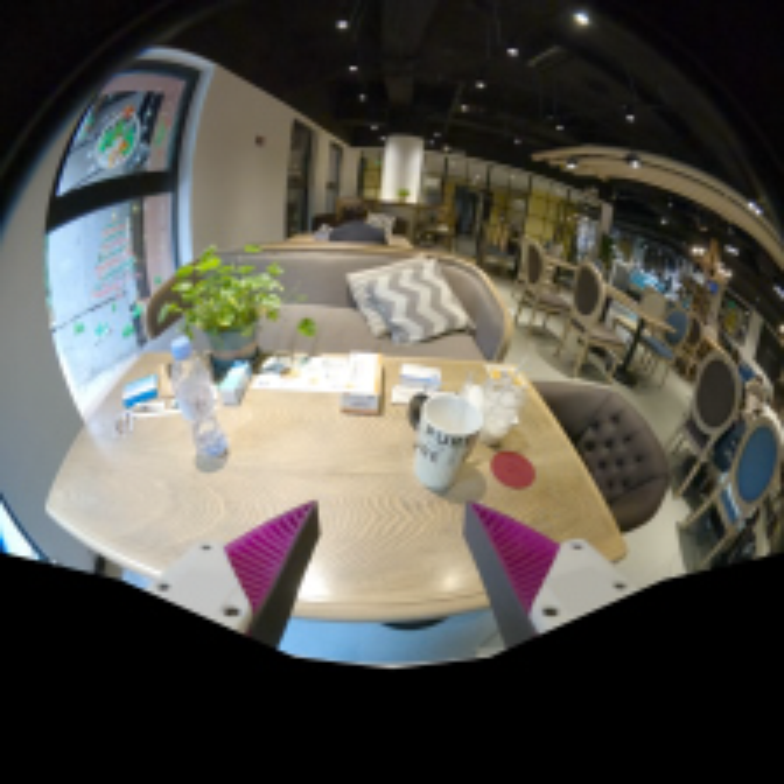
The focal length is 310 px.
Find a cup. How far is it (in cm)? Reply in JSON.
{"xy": [439, 435], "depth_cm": 40.6}
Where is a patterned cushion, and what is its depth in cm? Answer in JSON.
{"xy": [358, 281], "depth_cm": 147.7}
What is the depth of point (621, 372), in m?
2.565
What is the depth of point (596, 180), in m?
4.021
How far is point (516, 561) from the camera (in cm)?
9.1
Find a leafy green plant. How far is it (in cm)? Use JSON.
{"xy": [215, 295], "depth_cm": 56.6}
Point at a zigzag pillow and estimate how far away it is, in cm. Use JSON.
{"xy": [414, 302], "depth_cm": 136.7}
